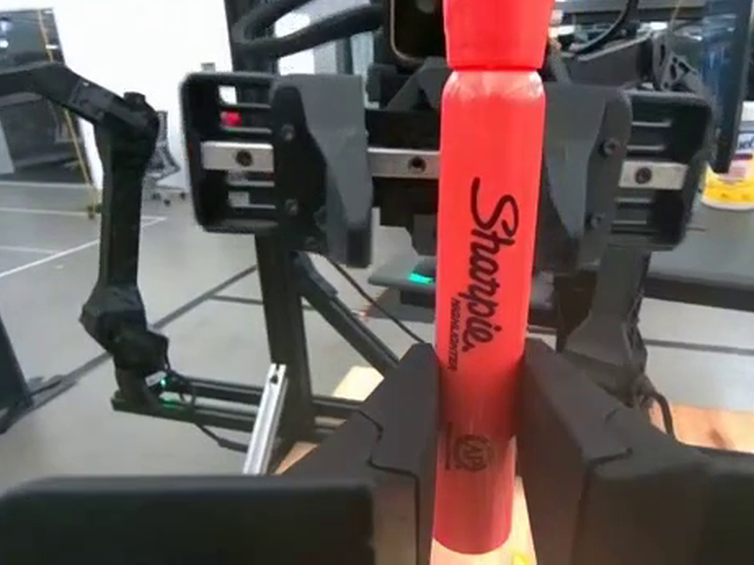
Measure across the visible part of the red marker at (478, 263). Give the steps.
Real span ≈ 1.6 cm
Opposite edges: (437, 263), (530, 265)
Span in pixels = √((530 - 437)² + (265 - 263)²) = 93 px
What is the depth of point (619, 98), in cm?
16.7
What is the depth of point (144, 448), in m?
1.92
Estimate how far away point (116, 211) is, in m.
0.63
